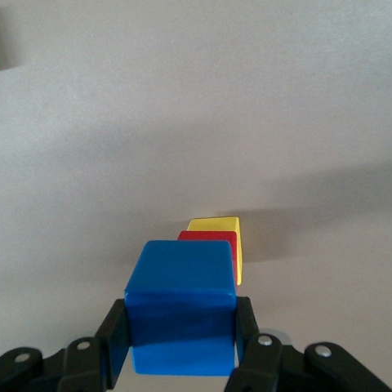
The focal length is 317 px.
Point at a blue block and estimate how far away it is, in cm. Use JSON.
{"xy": [182, 306], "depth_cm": 14.1}
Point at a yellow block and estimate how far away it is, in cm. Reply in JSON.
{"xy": [217, 224], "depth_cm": 30.9}
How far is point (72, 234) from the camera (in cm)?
35.6
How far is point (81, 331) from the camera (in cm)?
40.6
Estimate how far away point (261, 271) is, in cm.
34.0
